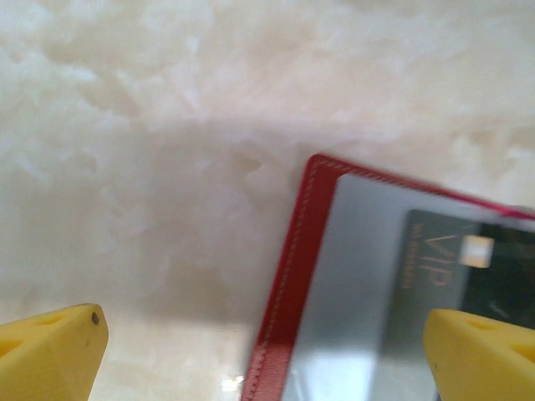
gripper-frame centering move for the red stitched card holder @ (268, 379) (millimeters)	right: 2, then down: 48
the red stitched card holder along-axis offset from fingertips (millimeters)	16
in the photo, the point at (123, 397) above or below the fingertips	below
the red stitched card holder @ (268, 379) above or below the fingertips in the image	below
